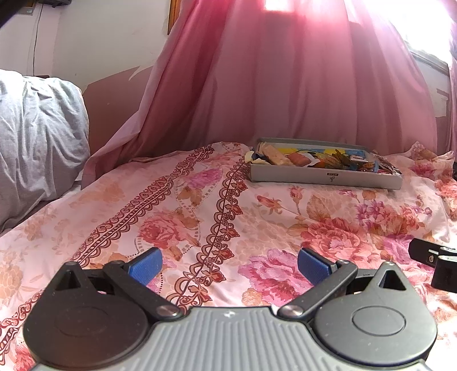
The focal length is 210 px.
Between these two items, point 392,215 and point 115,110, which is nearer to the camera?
point 392,215

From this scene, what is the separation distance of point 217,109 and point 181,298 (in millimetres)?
590

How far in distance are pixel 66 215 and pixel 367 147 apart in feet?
3.067

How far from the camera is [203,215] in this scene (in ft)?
1.223

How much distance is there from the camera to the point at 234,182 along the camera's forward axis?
40.0cm

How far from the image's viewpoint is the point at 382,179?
35.8 cm

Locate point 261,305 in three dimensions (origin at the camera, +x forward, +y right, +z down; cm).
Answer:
(21.2, 3.4, 11.9)

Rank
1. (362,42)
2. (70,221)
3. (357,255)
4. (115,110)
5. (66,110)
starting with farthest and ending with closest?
(115,110) > (362,42) > (66,110) > (70,221) > (357,255)

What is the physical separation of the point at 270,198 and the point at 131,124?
420mm

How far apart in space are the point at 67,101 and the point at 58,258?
48.8 centimetres

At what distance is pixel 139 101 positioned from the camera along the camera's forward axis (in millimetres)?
801

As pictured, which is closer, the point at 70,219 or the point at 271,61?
the point at 70,219

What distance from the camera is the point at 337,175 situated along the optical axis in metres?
0.377

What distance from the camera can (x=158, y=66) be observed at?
17.72 inches

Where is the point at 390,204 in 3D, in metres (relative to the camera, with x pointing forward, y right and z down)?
(0.328, 0.314, 0.012)

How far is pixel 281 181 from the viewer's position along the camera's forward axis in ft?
1.347

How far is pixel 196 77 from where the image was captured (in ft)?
2.015
